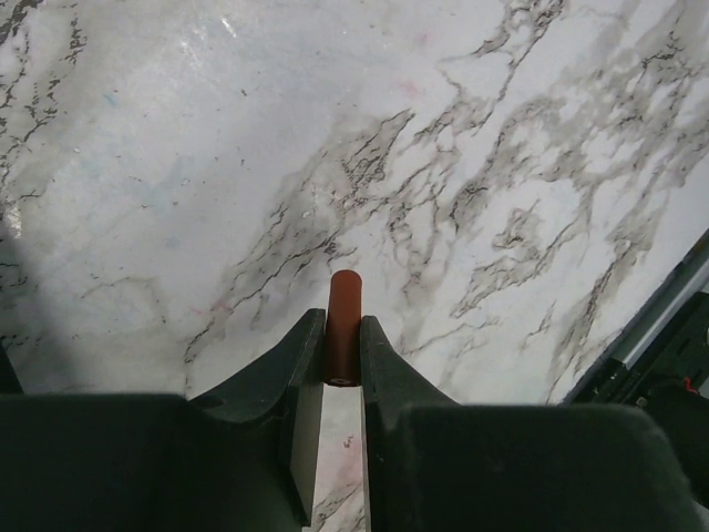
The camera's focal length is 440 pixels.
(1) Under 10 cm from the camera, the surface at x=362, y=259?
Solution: nope
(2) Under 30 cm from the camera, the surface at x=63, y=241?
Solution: yep
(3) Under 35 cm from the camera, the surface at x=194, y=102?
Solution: yep
